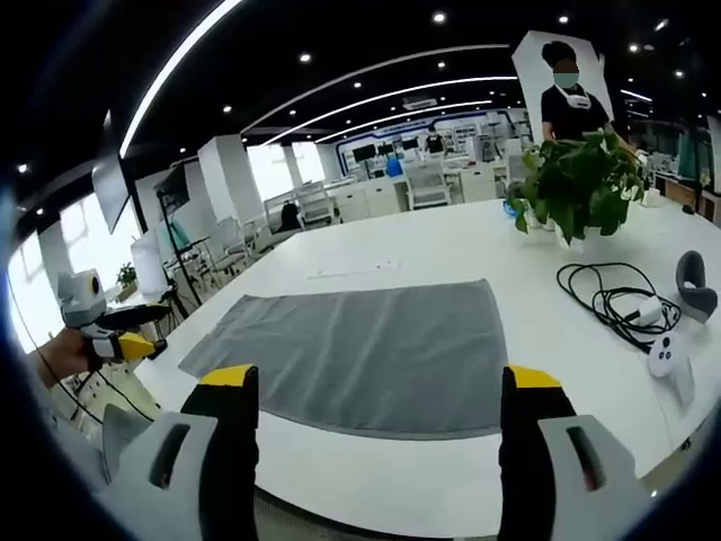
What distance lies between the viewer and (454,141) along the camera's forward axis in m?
5.42

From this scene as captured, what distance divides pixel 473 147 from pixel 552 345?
3541 mm

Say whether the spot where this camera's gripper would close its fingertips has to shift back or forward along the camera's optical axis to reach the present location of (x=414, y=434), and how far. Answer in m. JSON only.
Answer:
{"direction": "forward", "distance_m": 0.100}

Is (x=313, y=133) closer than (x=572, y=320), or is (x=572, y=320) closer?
(x=572, y=320)

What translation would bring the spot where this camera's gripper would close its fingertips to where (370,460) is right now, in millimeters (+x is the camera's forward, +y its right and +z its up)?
(78, -14, -175)

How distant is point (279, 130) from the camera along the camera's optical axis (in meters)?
5.15

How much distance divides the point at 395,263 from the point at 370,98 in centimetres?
541.9

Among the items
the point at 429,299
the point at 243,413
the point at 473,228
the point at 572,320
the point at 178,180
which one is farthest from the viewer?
the point at 178,180

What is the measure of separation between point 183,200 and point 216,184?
2.99 m

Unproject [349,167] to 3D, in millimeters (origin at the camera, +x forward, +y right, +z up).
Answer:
(6151, -617, 2603)

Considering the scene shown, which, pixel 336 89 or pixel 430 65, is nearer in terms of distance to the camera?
pixel 430 65

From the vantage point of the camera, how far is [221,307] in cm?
69.6

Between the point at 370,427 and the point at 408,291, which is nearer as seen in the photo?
the point at 370,427

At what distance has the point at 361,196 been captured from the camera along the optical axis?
9.696 feet

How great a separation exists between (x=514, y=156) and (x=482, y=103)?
179.41 inches

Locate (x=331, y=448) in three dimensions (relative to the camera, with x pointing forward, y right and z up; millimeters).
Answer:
(229, -51, -233)

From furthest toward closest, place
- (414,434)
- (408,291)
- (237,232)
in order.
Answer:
(237,232) → (408,291) → (414,434)

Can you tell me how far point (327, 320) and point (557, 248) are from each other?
60.9 cm

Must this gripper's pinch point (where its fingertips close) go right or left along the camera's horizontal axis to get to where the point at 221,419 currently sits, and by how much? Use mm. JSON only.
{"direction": "left", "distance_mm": 63}

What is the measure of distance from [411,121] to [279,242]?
16.321 ft

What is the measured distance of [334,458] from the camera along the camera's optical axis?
0.703 feet

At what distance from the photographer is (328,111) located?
4.86 meters

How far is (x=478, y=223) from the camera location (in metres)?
0.79

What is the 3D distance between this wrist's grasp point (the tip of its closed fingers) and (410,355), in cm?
24.7

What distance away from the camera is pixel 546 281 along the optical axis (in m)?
0.40

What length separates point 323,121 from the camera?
540.3 cm

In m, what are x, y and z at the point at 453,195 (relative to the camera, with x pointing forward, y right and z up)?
(2.736, 0.996, 0.823)
